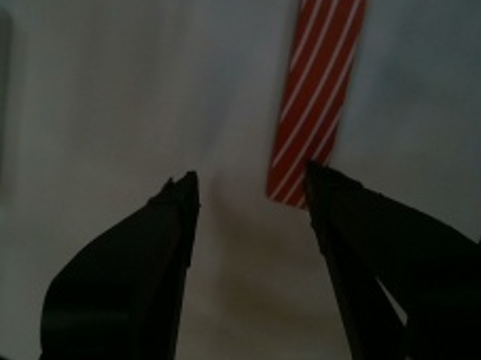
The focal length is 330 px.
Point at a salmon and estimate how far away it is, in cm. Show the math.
Pixel: (314, 85)
Edge pixels: (285, 86), (343, 98)
Apparent span = √((343 − 285)² + (98 − 86)²) = 59 px
Actual span ≈ 2.5 cm
Distance from the camera = focal length × actual span / apparent span = 330 × 2.5 / 59 = 14.0 cm
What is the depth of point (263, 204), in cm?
16.1
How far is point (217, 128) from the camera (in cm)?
15.5
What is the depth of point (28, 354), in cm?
20.1
